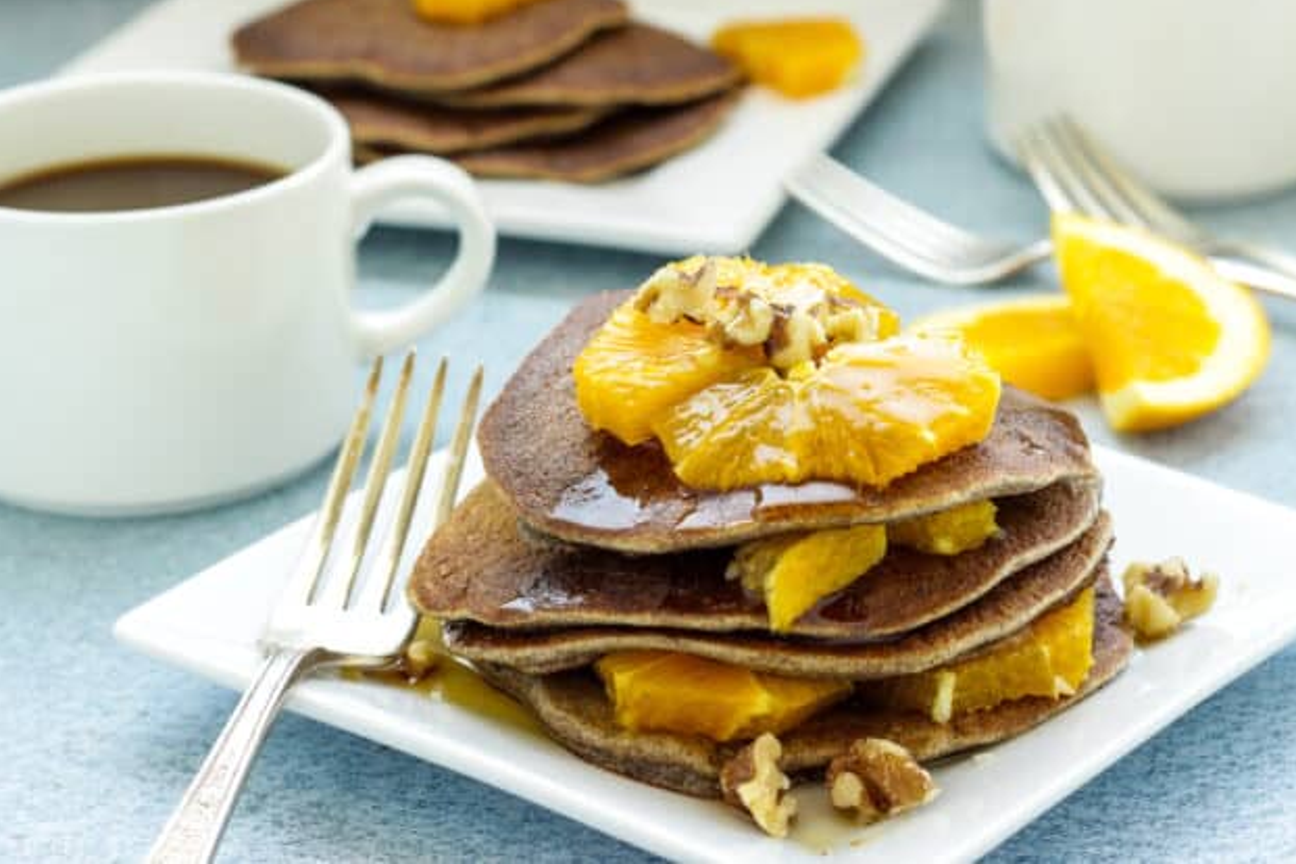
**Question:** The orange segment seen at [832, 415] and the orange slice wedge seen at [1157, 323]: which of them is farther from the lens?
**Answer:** the orange slice wedge

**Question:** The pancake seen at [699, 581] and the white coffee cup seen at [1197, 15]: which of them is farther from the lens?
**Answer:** the white coffee cup

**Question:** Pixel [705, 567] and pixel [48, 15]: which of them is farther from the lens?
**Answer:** pixel [48, 15]

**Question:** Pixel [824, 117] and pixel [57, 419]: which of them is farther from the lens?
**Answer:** pixel [824, 117]

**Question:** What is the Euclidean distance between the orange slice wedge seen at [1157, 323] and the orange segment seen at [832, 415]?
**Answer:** about 16.9 centimetres

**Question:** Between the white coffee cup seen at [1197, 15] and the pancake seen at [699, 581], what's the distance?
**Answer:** about 28.2 centimetres

